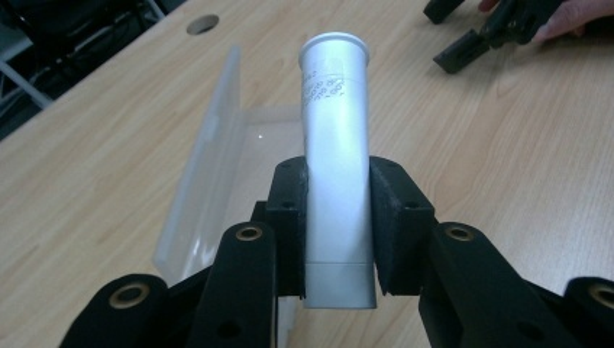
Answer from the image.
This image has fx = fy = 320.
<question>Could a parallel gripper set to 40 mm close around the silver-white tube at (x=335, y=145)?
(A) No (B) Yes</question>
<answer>(B) Yes</answer>
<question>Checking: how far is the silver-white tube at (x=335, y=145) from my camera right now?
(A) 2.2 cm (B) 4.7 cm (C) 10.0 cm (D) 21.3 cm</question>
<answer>(C) 10.0 cm</answer>
